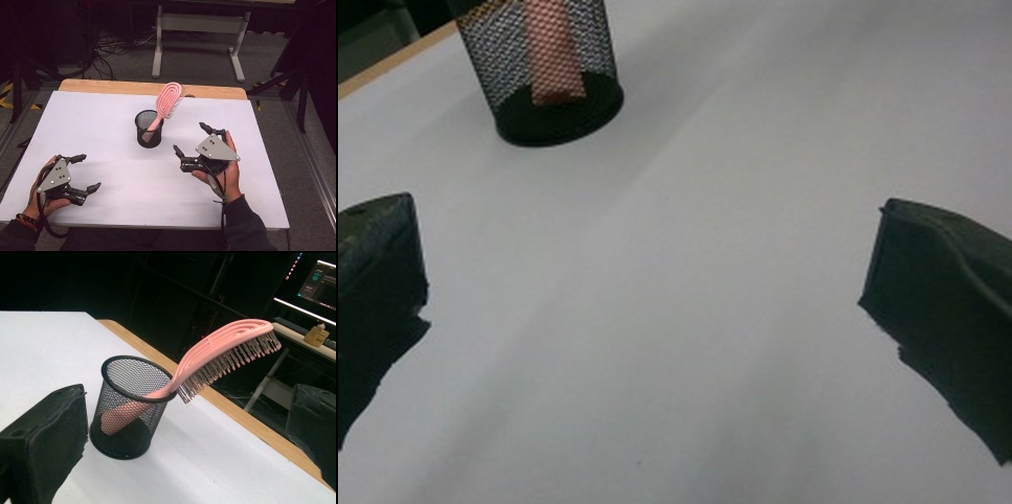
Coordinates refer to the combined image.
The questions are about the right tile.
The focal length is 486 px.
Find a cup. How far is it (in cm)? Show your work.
Location: (544, 63)
Edges: (473, 61), (608, 32)
Span in the image = √((608 - 473)² + (61 - 32)²) = 138 px
Actual span ≈ 7.6 cm
Depth = focal length × actual span / span in the image = 486 × 7.6 / 138 = 26.8 cm
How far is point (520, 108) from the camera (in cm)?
27.7
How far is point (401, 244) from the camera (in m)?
0.086
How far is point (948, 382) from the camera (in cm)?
7.3
